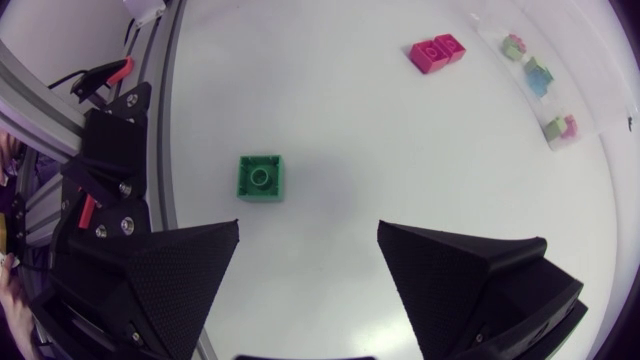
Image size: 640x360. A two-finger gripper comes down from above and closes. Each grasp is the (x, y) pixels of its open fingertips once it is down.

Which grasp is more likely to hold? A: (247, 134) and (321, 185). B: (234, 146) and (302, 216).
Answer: B

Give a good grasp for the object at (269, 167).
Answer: [[231, 181], [299, 180]]

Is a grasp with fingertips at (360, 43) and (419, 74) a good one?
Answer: No

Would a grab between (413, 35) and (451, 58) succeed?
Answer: No

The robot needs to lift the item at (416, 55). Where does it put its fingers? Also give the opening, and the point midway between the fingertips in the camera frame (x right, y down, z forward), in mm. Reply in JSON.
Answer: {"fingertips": [[400, 44], [453, 79]], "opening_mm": 74, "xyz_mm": [133, -123, 214]}

